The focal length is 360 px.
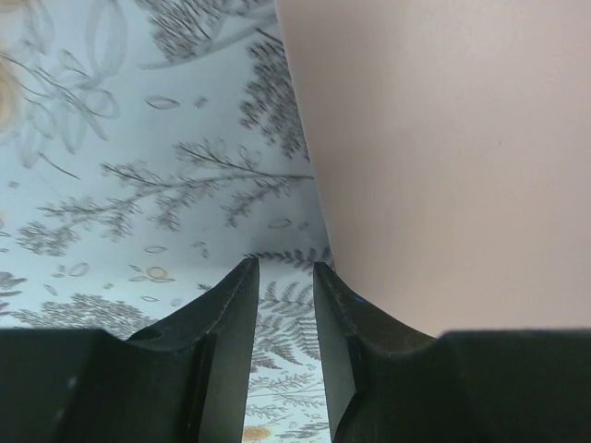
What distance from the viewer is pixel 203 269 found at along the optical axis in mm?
154

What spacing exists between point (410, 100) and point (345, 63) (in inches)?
0.87

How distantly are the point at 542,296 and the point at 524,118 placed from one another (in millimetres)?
99

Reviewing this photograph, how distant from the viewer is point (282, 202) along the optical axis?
0.132m

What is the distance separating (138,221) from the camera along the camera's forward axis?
135mm

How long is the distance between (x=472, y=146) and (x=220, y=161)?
81 millimetres

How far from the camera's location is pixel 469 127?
11.0 centimetres

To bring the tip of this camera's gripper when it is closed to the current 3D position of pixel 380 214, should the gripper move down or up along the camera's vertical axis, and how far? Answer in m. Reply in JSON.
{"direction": "up", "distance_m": 0.022}

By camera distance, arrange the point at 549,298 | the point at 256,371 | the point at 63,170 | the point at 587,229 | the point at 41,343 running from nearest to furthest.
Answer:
the point at 41,343 < the point at 63,170 < the point at 587,229 < the point at 549,298 < the point at 256,371

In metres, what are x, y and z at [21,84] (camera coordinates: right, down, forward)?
(-0.075, -0.039, 0.100)

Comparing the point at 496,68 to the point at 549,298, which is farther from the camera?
the point at 549,298

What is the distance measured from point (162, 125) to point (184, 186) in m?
0.023

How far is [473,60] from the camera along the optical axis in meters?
0.097

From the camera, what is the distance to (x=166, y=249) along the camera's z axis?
145 mm

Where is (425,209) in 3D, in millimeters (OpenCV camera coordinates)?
(50, -5, 131)

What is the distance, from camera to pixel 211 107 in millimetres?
107

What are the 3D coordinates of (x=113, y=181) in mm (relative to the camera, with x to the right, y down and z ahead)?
(-60, -15, 123)

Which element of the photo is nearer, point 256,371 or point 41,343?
point 41,343

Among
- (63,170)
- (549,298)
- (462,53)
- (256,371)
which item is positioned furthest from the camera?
(256,371)

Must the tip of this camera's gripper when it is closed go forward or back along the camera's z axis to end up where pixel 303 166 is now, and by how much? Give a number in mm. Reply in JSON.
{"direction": "back", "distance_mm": 28}

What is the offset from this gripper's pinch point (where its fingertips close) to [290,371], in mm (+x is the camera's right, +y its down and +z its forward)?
(3, 70, 67)

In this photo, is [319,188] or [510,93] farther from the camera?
[319,188]

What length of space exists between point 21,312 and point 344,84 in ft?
0.574

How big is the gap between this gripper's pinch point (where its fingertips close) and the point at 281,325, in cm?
4.7

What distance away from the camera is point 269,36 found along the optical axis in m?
0.095

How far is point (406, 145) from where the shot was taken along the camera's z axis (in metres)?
0.114

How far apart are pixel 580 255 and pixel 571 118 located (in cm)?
7.0
